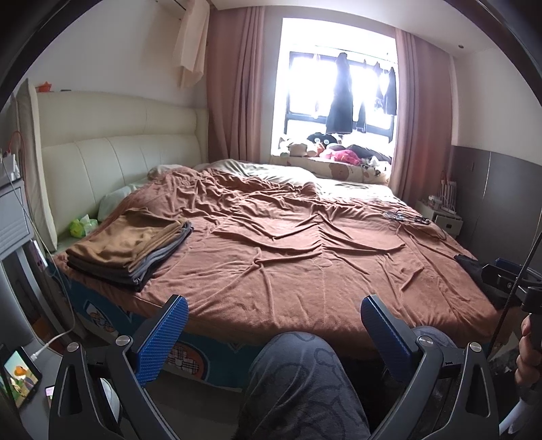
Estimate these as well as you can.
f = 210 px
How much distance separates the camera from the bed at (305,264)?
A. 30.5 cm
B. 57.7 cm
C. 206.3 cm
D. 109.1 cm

B. 57.7 cm

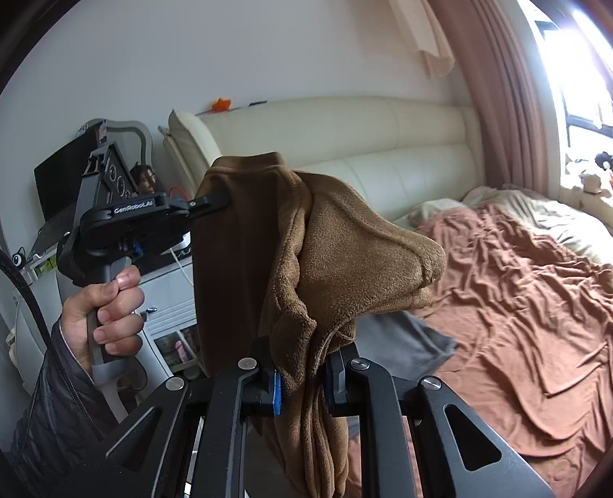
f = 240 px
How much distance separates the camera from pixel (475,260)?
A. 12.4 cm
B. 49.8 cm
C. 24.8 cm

B. 49.8 cm

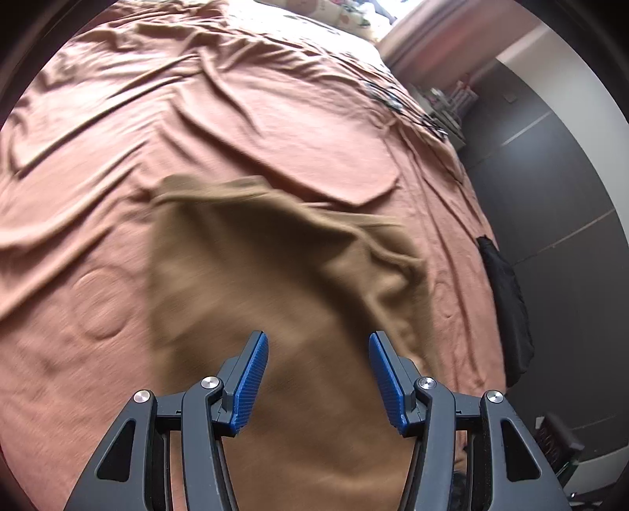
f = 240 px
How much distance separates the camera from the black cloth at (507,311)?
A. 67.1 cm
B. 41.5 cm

B. 41.5 cm

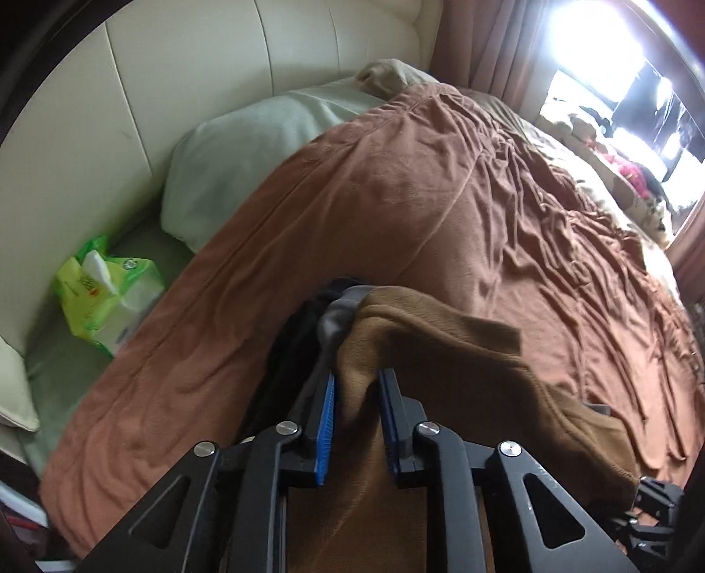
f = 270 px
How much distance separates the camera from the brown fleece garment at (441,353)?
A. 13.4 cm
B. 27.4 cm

A. 13.4 cm

